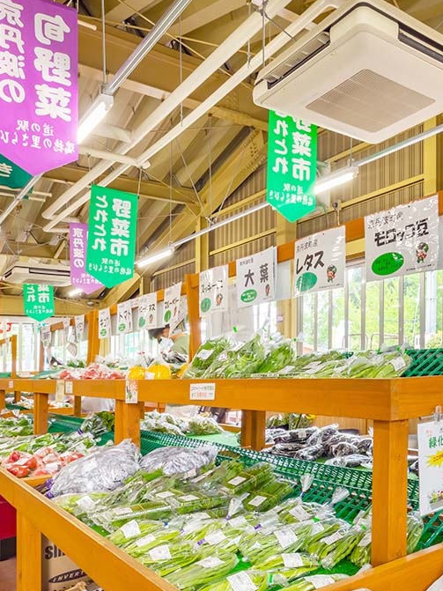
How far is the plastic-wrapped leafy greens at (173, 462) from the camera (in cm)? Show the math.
Opposite edges: (140, 460), (215, 460)
Real span ≈ 38.1 cm
Span in pixels = 215 - 140 = 75 px
Focal length ≈ 500 px
Distance = focal length * real span / span in pixels = 500 * 38.1 / 75 = 254.0 cm
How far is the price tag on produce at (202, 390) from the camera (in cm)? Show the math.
Opposite edges: (189, 391), (215, 391)
Real span ≈ 9.2 cm
Span in pixels = 215 - 189 = 26 px
Distance = focal length * real span / span in pixels = 500 * 9.2 / 26 = 176.9 cm
